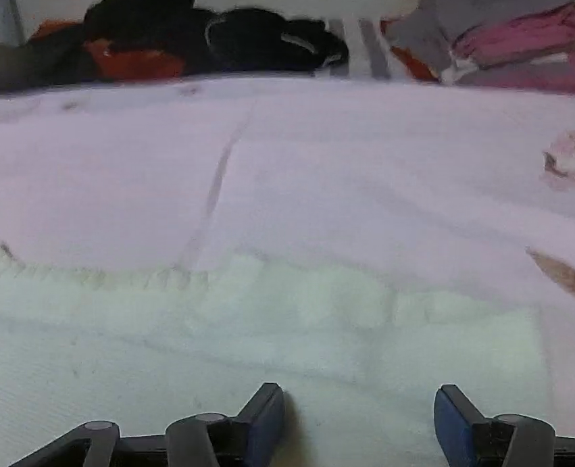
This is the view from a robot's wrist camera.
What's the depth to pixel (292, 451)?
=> ~15.5 centimetres.
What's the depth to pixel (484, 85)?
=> ~108.4 centimetres.
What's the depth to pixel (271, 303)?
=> ~21.2 centimetres.
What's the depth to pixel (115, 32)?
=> ~122.3 centimetres.
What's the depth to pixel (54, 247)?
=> ~25.1 centimetres.
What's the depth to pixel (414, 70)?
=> ~121.9 centimetres.
